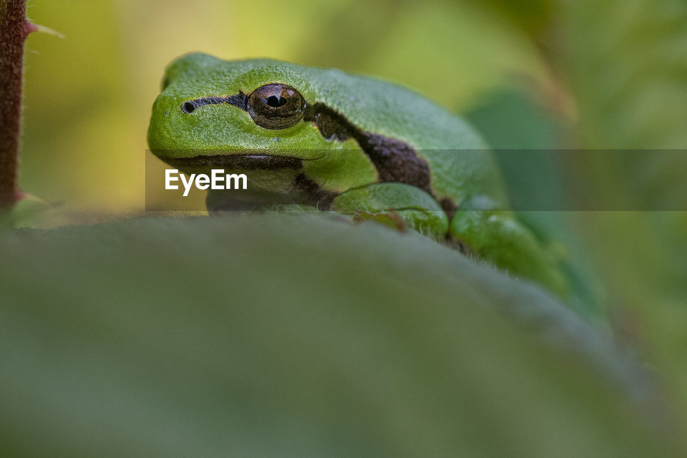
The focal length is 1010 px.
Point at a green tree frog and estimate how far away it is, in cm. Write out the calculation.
Location: (341, 153)
Edge pixels: (165, 89), (564, 279)
Size in pixels = sqrt((564 - 165)**2 + (279 - 89)**2) = 442 px
Actual size ~ 3.8 cm
Distance = focal length * actual size / size in pixels = 1010 * 3.8 / 442 = 8.7 cm
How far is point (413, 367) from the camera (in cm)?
4.7
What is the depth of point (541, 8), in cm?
10.4
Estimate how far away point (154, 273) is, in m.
0.046
